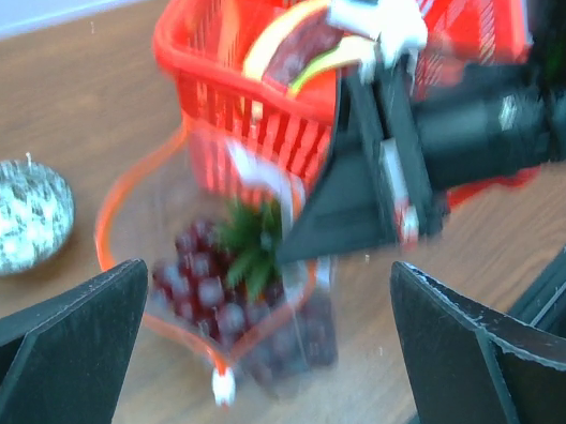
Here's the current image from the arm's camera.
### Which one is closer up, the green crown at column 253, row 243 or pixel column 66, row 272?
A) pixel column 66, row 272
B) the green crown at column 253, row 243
B)

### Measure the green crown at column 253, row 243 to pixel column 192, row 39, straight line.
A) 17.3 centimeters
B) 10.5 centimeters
A)

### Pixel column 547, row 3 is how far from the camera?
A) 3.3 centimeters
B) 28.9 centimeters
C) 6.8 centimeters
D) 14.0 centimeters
D)

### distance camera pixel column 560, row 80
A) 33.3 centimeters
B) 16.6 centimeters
B)

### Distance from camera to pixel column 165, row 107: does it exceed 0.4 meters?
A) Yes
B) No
A)

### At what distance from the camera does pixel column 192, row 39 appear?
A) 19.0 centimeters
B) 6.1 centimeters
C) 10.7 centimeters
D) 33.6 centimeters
D)

